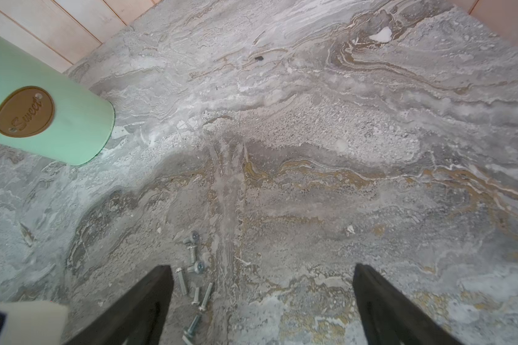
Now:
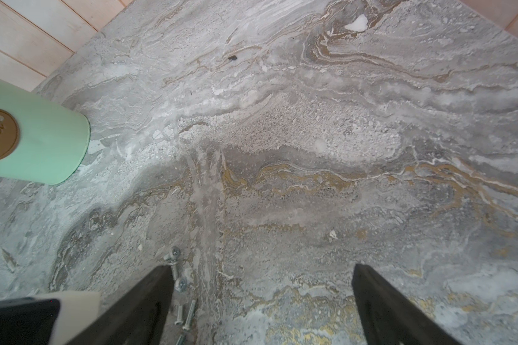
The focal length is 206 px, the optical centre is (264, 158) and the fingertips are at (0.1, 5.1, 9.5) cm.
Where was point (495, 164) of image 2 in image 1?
[510, 173]
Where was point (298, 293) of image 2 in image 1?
[315, 282]
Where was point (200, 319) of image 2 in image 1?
[216, 301]
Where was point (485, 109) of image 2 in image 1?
[502, 122]
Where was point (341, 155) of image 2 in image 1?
[362, 155]
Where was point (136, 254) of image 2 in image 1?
[155, 236]
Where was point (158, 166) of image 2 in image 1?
[180, 154]
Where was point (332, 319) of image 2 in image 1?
[347, 309]
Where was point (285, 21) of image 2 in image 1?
[311, 28]
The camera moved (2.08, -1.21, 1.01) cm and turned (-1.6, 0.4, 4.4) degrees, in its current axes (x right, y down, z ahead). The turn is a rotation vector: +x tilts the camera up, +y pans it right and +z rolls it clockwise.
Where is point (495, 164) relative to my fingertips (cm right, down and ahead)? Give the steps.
Match in image 1: (510, 173)
Lens distortion: small
Without the rotation = (510, 173) rotated by (1.6, -0.4, -4.4) degrees = (507, 148)
Shift in y = 148 - 164 = -16 px
Pixels from centre = 148 - 158 = -10 px
Depth = (focal length * move down - pixels from centre * move ahead) / shift = (206 * (-1.21) - (-10) * 1.01) / (-16) = (-249.26 - (-10.1)) / (-16) = -239.16 / (-16) = 14.9 cm
Right of the camera = (x - centre x) * depth / focal length = (495 - 264) * 14.9 / 206 = 16.7 cm
Down from the camera = (y - centre y) * depth / focal length = (164 - 158) * 14.9 / 206 = 0.4 cm
From the fingertips = (right, down, depth) - fingertips = (16.7, 0.4, 14.9) - (0.1, 5.1, 9.5) = (16.6, -4.7, 5.4) cm
Between the fingers? no
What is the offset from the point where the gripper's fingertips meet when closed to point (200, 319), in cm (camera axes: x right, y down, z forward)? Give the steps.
Match in image 1: (216, 301)
Lens distortion: small
Without the rotation = (216, 301) rotated by (1.6, -0.4, -4.4) degrees = (226, 296)
Shift in x = 226 - 200 = 26 px
Pixels from centre = 226 - 264 = -38 px
Depth = (focal length * move right - pixels from centre * move ahead) / shift = (206 * 2.08 - (-38) * 1.01) / 26 = (428.48 - (-38.38)) / 26 = 466.86 / 26 = 18.0 cm
Right of the camera: about -5.6 cm
Down from the camera: about 13.2 cm
From the fingertips = (right, down, depth) - fingertips = (-5.6, 13.2, 18.0) - (0.1, 5.1, 9.5) = (-5.7, 8.1, 8.5) cm
Between the fingers? no
